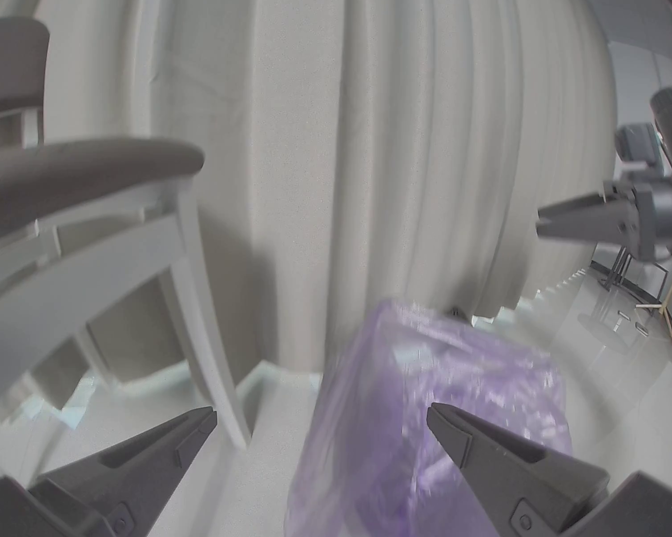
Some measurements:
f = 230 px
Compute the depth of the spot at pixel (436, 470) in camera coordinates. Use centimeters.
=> around 18.4 centimeters
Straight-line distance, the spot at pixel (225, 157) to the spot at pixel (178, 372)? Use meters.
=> around 0.479 meters
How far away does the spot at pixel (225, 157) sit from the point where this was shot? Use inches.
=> around 11.6 inches
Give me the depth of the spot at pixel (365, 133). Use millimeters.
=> around 383 millimeters
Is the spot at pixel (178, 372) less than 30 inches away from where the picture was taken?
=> yes
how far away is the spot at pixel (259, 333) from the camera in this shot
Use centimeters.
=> around 44.4 centimeters
